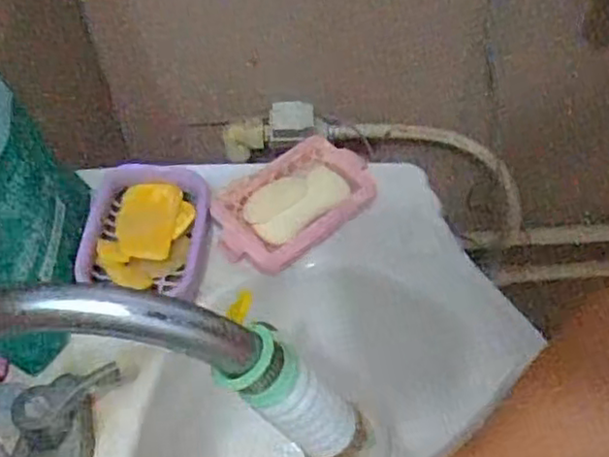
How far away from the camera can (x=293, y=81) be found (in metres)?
0.79

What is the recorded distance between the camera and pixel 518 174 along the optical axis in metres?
0.87

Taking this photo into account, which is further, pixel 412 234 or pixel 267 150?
pixel 267 150

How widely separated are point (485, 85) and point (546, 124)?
0.10 metres

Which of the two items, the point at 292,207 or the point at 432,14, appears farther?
the point at 432,14

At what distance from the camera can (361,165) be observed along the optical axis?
1.966 ft

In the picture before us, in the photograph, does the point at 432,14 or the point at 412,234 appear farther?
the point at 432,14

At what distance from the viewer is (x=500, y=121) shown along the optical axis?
83.7cm

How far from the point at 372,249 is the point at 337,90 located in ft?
0.95

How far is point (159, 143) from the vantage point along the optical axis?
829mm

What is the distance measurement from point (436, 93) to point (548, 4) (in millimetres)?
153

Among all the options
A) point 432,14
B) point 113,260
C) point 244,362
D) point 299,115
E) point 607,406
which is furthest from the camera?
point 299,115

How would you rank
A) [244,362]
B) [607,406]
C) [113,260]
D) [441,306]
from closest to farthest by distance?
[244,362] < [607,406] < [113,260] < [441,306]

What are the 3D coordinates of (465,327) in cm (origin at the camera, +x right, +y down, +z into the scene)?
(13.0, 7.9, 56.1)

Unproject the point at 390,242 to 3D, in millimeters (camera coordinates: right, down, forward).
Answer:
(71, 10, 571)

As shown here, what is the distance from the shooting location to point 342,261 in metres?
0.57

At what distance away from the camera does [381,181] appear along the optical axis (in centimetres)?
59.0

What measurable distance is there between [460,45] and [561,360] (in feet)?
1.51

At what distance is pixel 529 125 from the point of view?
84.0 cm

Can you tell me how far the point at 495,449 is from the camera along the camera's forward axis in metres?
0.42

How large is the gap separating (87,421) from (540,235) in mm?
653

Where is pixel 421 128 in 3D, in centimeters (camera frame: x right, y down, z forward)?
(14.3, -12.4, 84.1)

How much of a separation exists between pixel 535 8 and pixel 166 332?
2.079 feet
